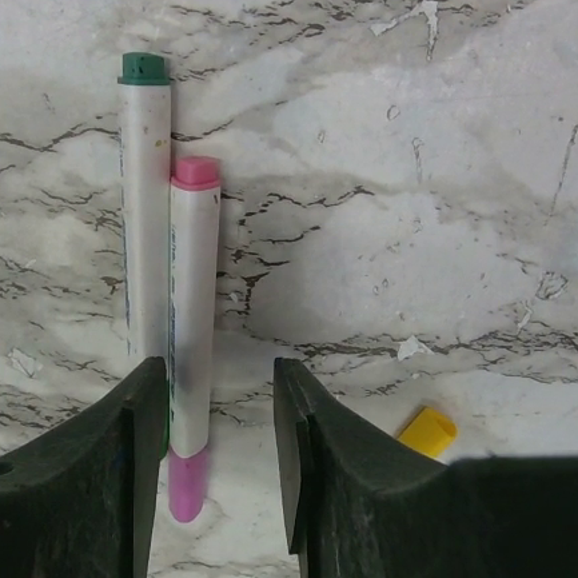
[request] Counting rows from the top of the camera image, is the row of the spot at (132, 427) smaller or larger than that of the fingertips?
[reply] larger
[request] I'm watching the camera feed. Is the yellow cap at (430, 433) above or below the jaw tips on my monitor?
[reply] below
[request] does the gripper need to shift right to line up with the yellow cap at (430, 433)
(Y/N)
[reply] Y
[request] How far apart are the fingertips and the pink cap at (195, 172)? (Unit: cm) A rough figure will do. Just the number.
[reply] 5
